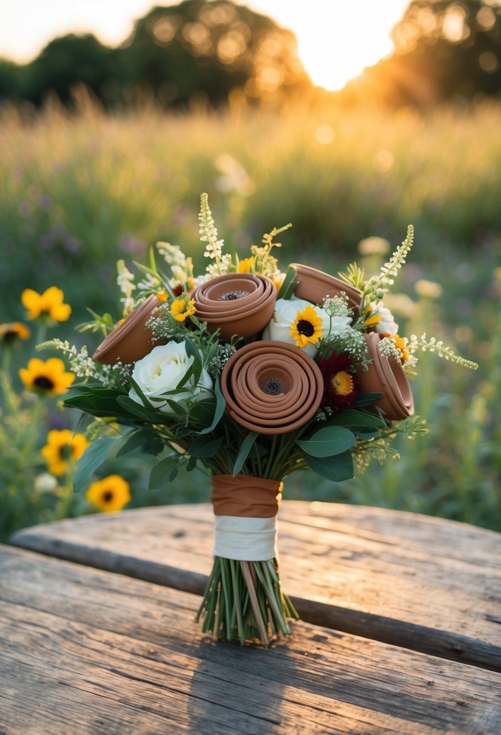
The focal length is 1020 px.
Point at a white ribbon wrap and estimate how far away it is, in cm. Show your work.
Position in the image: (245, 538)
Endpoints: (214, 536), (276, 541)
Size in pixels = √((276 − 214)² + (541 − 536)²) = 62 px
True size ≈ 5.3 cm
Depth = focal length × true size / size in pixels = 1020 × 5.3 / 62 = 87.2 cm
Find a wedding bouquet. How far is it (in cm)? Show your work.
Position in the image: (249, 396)
Endpoints: (212, 631), (275, 231)
Size in pixels = √((275 − 212)² + (631 − 231)²) = 405 px
True size ≈ 33.0 cm
Depth = focal length × true size / size in pixels = 1020 × 33.0 / 405 = 83.1 cm
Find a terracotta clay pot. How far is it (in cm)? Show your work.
Position in the image: (272, 387)
Endpoints: (221, 378), (322, 395)
Size in pixels = √((322 − 221)² + (395 − 378)²) = 102 px
True size ≈ 8.0 cm
Depth = focal length × true size / size in pixels = 1020 × 8.0 / 102 = 80.0 cm
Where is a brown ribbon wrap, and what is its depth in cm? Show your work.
Position in the image: (245, 496)
Endpoints: (211, 494), (280, 499)
Size in pixels = √((280 − 211)² + (499 − 494)²) = 69 px
True size ≈ 5.9 cm
Depth = focal length × true size / size in pixels = 1020 × 5.9 / 69 = 87.2 cm
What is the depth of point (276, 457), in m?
0.85
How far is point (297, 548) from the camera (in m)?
1.09
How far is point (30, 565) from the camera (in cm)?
105.9
